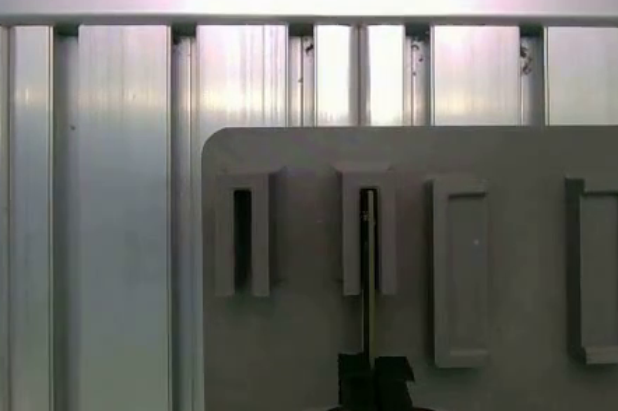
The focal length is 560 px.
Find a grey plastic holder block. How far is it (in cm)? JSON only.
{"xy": [603, 214], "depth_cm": 17.4}
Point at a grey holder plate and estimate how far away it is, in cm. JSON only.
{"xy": [552, 266], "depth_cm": 18.2}
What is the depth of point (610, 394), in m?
0.182
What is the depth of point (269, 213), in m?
0.158
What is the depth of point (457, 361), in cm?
17.0
